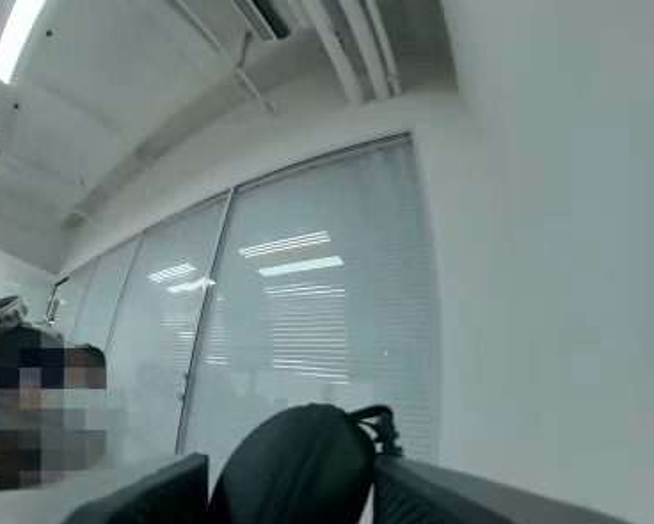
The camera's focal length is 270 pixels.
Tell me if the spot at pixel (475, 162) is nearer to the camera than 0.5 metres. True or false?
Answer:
False
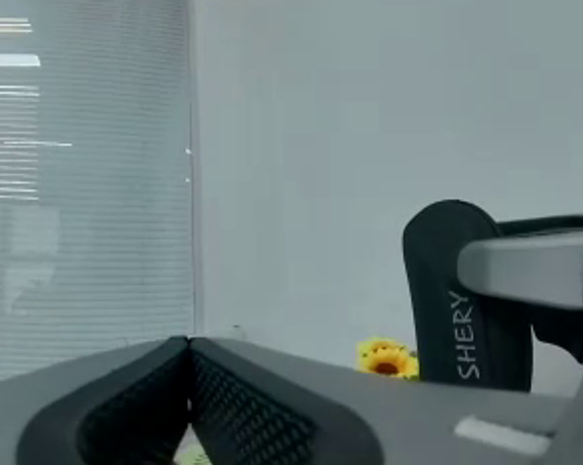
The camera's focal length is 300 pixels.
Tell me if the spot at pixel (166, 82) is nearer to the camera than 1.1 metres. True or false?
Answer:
True
